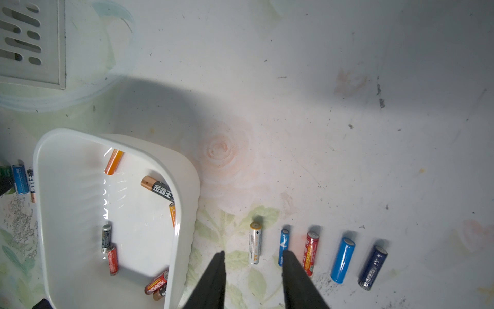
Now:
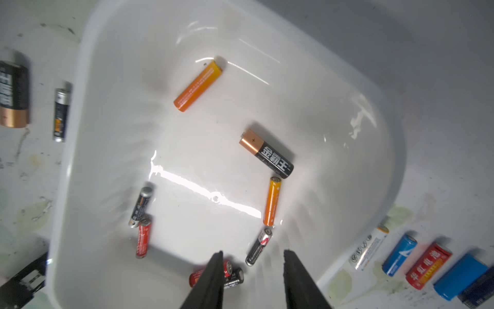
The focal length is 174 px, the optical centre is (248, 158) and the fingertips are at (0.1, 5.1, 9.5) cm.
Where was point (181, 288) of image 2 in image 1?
[141, 295]
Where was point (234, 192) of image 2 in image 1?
[155, 217]
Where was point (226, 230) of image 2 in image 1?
[160, 246]
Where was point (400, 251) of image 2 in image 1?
[280, 243]
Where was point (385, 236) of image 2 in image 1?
[257, 233]
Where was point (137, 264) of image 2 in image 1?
[109, 279]
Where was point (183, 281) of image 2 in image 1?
[142, 290]
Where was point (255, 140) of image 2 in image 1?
[148, 182]
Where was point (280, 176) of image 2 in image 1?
[172, 202]
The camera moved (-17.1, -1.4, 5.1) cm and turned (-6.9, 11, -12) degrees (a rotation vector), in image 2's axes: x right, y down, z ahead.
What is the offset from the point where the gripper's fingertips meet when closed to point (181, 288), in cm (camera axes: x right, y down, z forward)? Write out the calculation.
In image 1: (141, 295)
Lens distortion: small
Corrected for the turn = (141, 295) rotated by (6.9, -11, 12) degrees = (72, 253)
Disparity in x = 72 - 181 = -109 px
Pixels from centre = 72 - 248 = -176 px
Depth = (focal length · move right - pixels from centre · move ahead) / disparity = (174 · (-17.1) - (-176) · 5.1) / (-109) = (-2975.4 - (-897.6)) / (-109) = -2077.8 / (-109) = 19.1 cm
Right of the camera ≈ -7.4 cm
Down from the camera ≈ 13.3 cm
From the fingertips = (right, down, depth) - fingertips = (-7.4, 13.3, 19.1) - (0.1, 5.1, 9.5) = (-7.5, 8.2, 9.6) cm
Would closing now pinch that exact spot? no
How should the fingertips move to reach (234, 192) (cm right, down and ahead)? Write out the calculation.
In image 1: (155, 217)
Lens distortion: small
Corrected for the turn = (155, 217) rotated by (6.9, -11, 12) degrees = (100, 175)
Disparity in x = 100 - 234 = -134 px
Pixels from centre = 100 - 248 = -148 px
Depth = (focal length · move right - pixels from centre · move ahead) / disparity = (174 · (-17.1) - (-148) · 5.1) / (-134) = (-2975.4 - (-754.8)) / (-134) = -2220.6 / (-134) = 16.6 cm
Right of the camera ≈ -1.3 cm
Down from the camera ≈ 3.0 cm
From the fingertips = (right, down, depth) - fingertips = (-1.3, 3.0, 16.6) - (0.1, 5.1, 9.5) = (-1.4, -2.1, 7.1) cm
Would closing now pinch that exact spot? no
